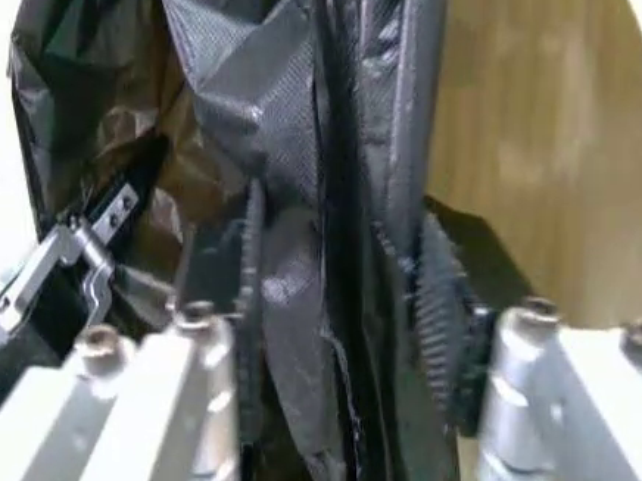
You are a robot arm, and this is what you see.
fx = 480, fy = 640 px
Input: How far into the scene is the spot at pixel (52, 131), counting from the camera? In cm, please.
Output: Approx. 23.1 cm.
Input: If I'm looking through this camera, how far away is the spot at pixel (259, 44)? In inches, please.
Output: Approx. 4.5 in.
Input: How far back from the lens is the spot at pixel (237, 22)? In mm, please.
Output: Approx. 114 mm.
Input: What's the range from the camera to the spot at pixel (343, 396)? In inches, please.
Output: Approx. 4.7 in.
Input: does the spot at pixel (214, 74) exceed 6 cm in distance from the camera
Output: Yes.
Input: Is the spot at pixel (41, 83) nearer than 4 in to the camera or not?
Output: No.
